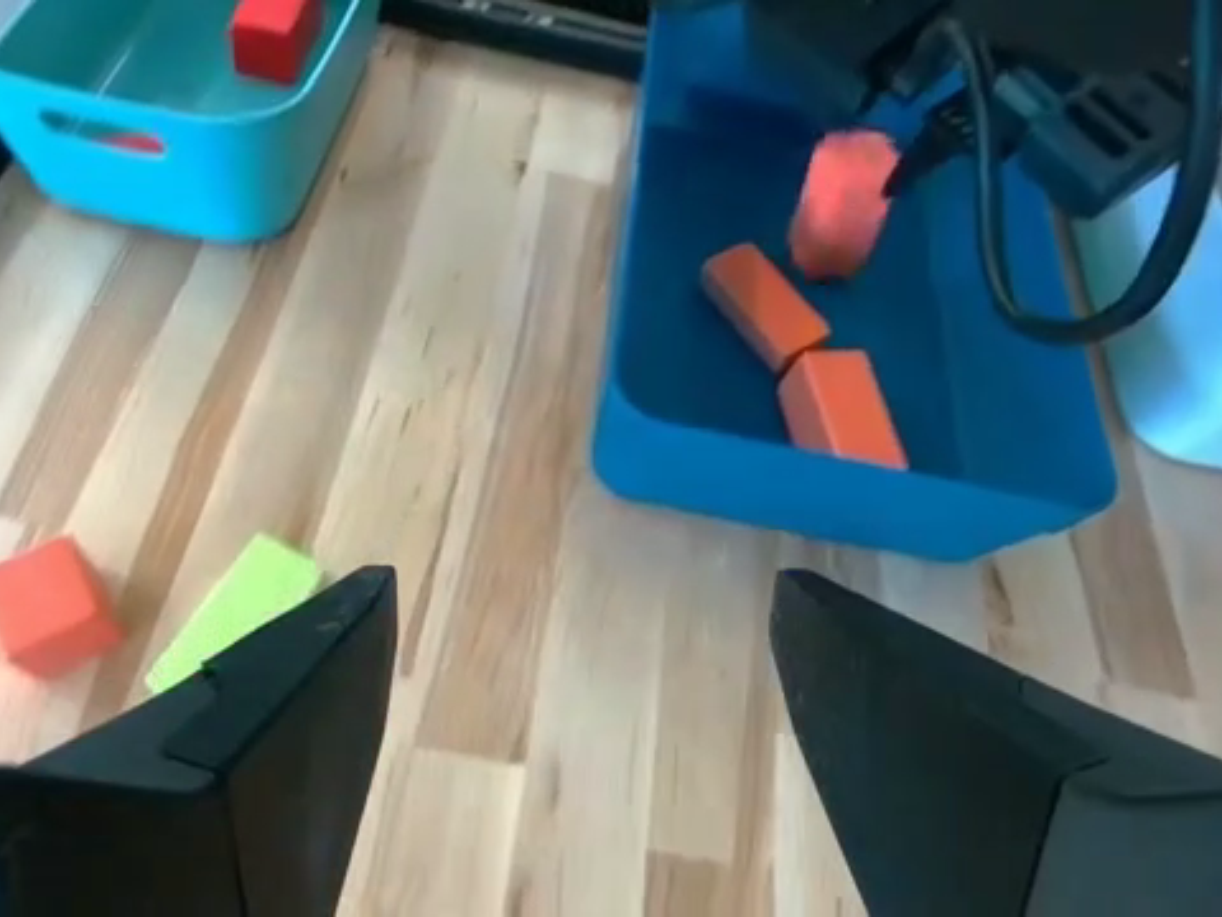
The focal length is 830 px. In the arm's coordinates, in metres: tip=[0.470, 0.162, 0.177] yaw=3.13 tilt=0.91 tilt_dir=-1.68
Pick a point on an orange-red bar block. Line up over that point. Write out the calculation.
Orange-red bar block: pixel (754, 294)
Where the gripper would land: (491, 824)
Gap right in the image ≈ 0.113 m
Gap up in the image ≈ 0.220 m
Image right, in the arm's axes = (cos(yaw), sin(yaw)) = (cos(3.13), sin(3.13)) = (-1.000, 0.012)
Image up, in the arm's axes = (-sin(yaw), cos(yaw)) = (-0.012, -1.000)
Move = gap right × image right + gap up × image up = 0.113 × (-1.000, 0.012) + 0.220 × (-0.012, -1.000) = (-0.116, -0.219) m
Goal = tip + move = (0.470, 0.162) + (-0.116, -0.219) = (0.354, -0.057) m
Distance to move = √((-0.116)² + (-0.219)²) = 0.248 m
Already lined up (within 0.02 m)? 0.248 ≥ 0.02, so no
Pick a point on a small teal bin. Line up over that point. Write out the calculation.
Small teal bin: pixel (176, 149)
Where the gripper would land: (491, 824)
Gap right in the image ≈ -0.129 m
Gap up in the image ≈ 0.222 m
Image right, in the arm's axes = (cos(yaw), sin(yaw)) = (cos(3.13), sin(3.13)) = (-1.000, 0.012)
Image up, in the arm's axes = (-sin(yaw), cos(yaw)) = (-0.012, -1.000)
Move = gap right × image right + gap up × image up = -0.129 × (-1.000, 0.012) + 0.222 × (-0.012, -1.000) = (0.126, -0.224) m
Goal = tip + move = (0.470, 0.162) + (0.126, -0.224) = (0.596, -0.062) m
Distance to move = √(0.126² + (-0.224)²) = 0.257 m
Already lined up (within 0.02 m)? 0.257 ≥ 0.02, so no
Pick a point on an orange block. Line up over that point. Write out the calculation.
Orange block: pixel (52, 622)
Where the gripper would land: (491, 824)
Gap right in the image ≈ -0.138 m
Gap up in the image ≈ 0.049 m
Image right, in the arm's axes = (cos(yaw), sin(yaw)) = (cos(3.13), sin(3.13)) = (-1.000, 0.012)
Image up, in the arm's axes = (-sin(yaw), cos(yaw)) = (-0.012, -1.000)
Move = gap right × image right + gap up × image up = -0.138 × (-1.000, 0.012) + 0.049 × (-0.012, -1.000) = (0.137, -0.051) m
Goal = tip + move = (0.470, 0.162) + (0.137, -0.051) = (0.607, 0.111) m
Distance to move = √(0.137² + (-0.051)²) = 0.146 m
Already lined up (within 0.02 m)? 0.146 ≥ 0.02, so no
